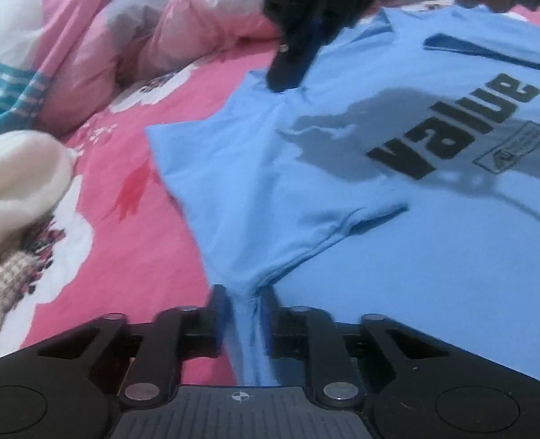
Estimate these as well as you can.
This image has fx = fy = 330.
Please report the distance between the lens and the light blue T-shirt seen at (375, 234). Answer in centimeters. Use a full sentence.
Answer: The light blue T-shirt seen at (375, 234) is at a depth of 16.8 centimeters.
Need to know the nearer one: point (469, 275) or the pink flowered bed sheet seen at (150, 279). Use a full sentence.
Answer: Between point (469, 275) and the pink flowered bed sheet seen at (150, 279), the one closer to the camera is point (469, 275).
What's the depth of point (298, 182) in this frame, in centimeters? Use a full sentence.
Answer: The estimated depth of point (298, 182) from the camera is 21.0 centimeters.
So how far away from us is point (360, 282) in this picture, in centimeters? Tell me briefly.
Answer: Along the camera's viewing axis, point (360, 282) is 15.1 centimeters out.
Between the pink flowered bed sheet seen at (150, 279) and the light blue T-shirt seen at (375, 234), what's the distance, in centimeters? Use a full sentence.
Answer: The estimated distance from the light blue T-shirt seen at (375, 234) to the pink flowered bed sheet seen at (150, 279) is 13.8 centimeters.
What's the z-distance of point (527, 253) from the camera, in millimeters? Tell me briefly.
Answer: Measured from the camera, point (527, 253) is 125 millimeters away.
